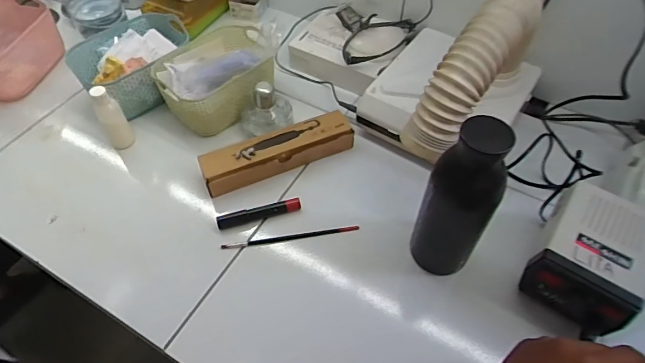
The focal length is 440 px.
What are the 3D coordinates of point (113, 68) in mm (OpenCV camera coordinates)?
(-315, -171, 660)

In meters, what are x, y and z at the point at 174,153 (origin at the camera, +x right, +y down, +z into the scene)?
(-0.215, -0.040, 0.635)

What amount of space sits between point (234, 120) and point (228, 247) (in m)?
0.190

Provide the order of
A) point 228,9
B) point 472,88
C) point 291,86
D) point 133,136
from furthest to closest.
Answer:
point 228,9 → point 291,86 → point 133,136 → point 472,88

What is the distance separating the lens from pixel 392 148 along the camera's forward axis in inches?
24.60

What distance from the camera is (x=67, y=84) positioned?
732 mm

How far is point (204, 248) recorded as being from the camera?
1.803ft

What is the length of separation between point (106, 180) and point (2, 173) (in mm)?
142

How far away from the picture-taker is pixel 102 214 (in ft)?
1.901

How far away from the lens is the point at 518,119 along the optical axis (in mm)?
663

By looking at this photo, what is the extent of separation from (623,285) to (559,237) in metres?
0.068

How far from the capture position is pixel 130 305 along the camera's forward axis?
508 mm

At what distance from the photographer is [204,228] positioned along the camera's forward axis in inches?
22.15

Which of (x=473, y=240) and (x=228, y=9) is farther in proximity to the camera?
(x=228, y=9)

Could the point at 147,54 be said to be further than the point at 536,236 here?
Yes

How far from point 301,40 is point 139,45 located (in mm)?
256

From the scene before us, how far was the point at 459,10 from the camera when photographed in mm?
656

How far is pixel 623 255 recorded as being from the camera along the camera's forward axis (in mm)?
429

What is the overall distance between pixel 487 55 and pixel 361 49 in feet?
0.894

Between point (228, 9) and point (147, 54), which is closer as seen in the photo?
point (147, 54)

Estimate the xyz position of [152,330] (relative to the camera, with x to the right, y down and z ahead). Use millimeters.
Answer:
(-191, 167, 491)

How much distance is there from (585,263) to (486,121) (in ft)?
0.587

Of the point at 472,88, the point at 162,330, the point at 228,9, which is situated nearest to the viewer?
the point at 472,88
